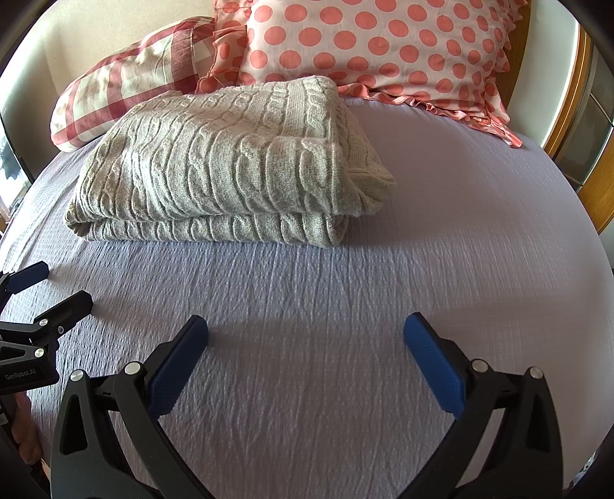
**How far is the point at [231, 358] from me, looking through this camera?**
97 mm.

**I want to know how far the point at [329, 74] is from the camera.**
254 mm.

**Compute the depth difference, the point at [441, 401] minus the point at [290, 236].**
-61 mm.

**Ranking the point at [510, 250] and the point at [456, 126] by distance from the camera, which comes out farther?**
The point at [456, 126].

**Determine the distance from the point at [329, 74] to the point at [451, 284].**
298 mm.

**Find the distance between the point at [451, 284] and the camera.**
116 mm.

